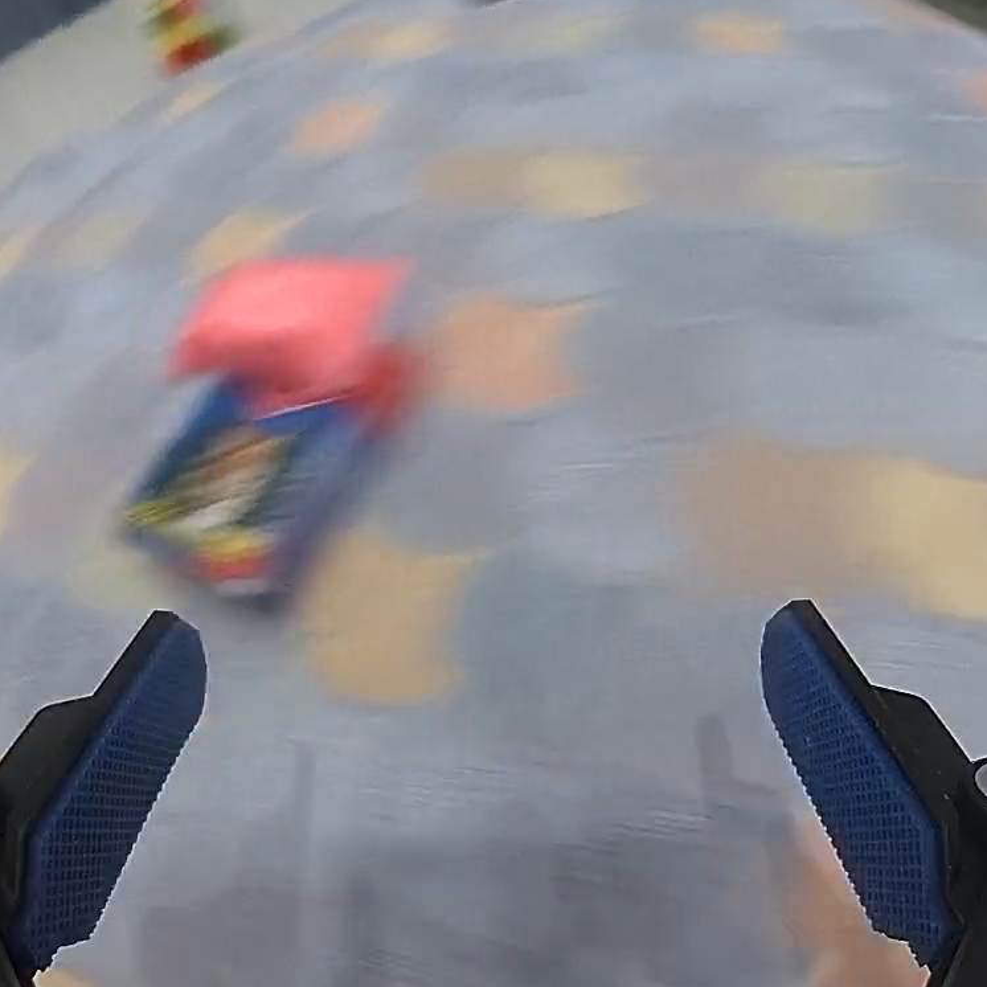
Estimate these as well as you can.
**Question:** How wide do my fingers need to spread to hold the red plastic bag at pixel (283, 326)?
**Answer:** 4.5 cm

